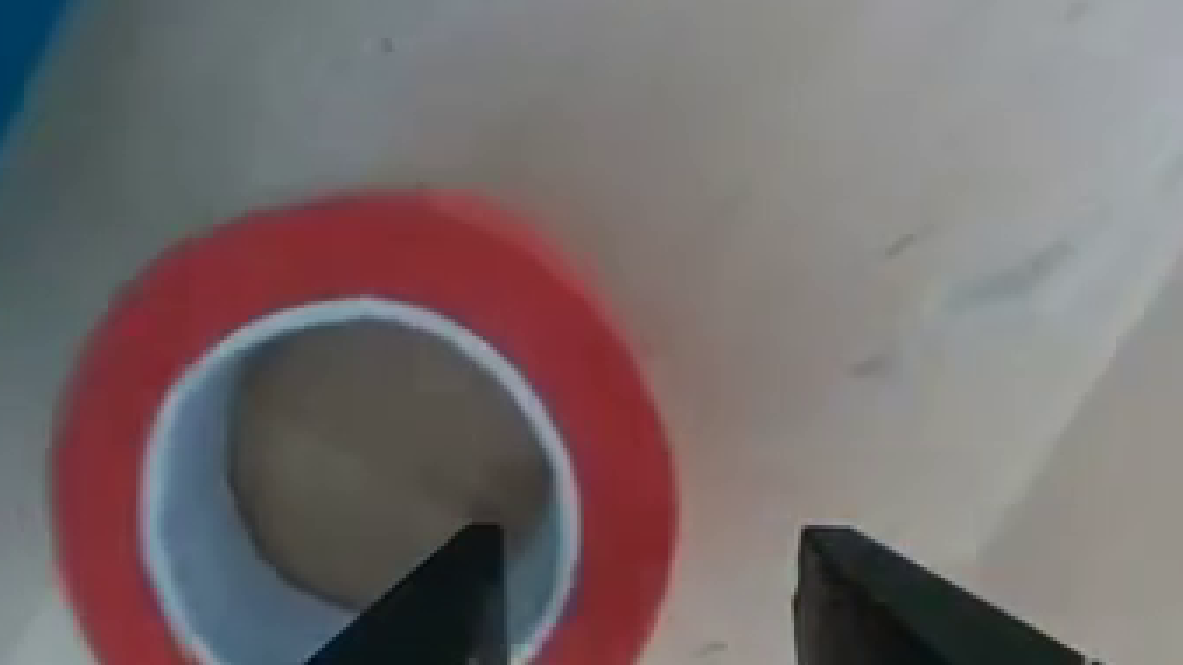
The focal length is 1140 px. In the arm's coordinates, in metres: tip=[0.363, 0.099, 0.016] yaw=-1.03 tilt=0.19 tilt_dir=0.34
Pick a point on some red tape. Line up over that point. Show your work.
Red tape: at (362, 481)
Spot straight below the gripper: (642, 560)
Offset right in the picture ≈ -0.029 m
Offset up in the picture ≈ 0.002 m
Picture right, in the arm's axes = (cos(yaw), sin(yaw)) = (cos(-1.03), sin(-1.03)) = (0.515, -0.857)
Picture up, in the arm's axes = (-sin(yaw), cos(yaw)) = (0.857, 0.515)
Move = offset right × picture right + offset up × picture up = -0.029 × (0.515, -0.857) + 0.002 × (0.857, 0.515) = (-0.013, 0.026) m
Target = tip + move = (0.363, 0.099) + (-0.013, 0.026) = (0.350, 0.125) m
Distance to move = √((-0.013)² + 0.026²) = 0.029 m
Lined up to begin with (within 0.02 m)? 0.029 ≥ 0.02, so no
